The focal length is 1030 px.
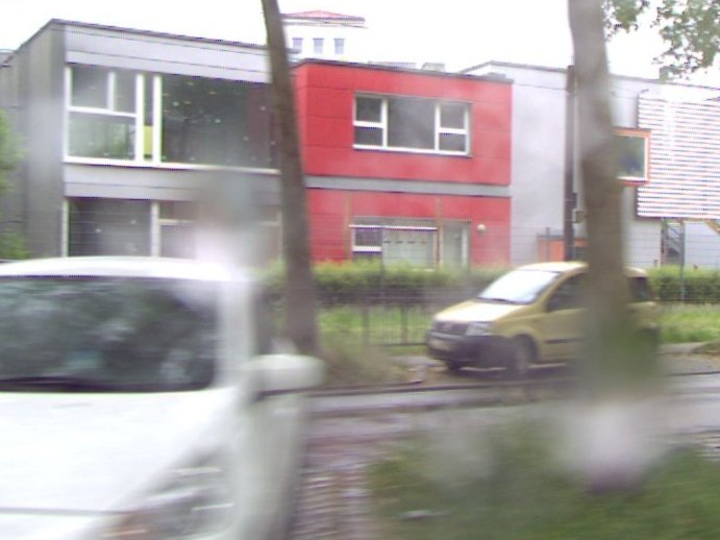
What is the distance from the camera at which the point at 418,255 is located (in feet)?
103

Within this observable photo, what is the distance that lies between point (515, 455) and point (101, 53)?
79.5 feet

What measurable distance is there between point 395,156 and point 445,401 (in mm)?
18685

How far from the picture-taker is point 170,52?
29500mm

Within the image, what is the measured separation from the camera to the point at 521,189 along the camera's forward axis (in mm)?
33111

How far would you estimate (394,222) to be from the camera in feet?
102

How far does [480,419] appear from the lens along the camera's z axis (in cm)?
702

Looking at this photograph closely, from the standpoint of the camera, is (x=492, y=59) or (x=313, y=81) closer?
(x=313, y=81)

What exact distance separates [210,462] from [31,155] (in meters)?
27.5

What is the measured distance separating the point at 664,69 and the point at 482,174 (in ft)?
30.7

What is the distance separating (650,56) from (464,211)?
9.68m

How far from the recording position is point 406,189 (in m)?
30.8

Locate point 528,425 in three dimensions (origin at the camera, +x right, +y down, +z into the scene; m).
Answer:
(1.29, 1.15, 7.87)

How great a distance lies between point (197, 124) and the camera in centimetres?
4134

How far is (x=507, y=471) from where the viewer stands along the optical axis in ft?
21.7

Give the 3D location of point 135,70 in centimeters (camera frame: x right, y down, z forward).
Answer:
(-634, -543, 2907)

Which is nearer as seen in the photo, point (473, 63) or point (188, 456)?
point (188, 456)

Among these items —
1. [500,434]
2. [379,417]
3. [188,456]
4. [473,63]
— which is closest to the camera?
[188,456]

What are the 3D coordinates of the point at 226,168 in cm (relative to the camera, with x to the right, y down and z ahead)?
(-396, -290, 3047)

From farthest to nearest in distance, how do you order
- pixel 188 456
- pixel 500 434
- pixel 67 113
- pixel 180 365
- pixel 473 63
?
1. pixel 473 63
2. pixel 67 113
3. pixel 500 434
4. pixel 180 365
5. pixel 188 456

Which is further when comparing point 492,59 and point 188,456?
point 492,59

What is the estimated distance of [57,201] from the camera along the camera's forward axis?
91.6ft

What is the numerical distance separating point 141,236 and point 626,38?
3126 centimetres
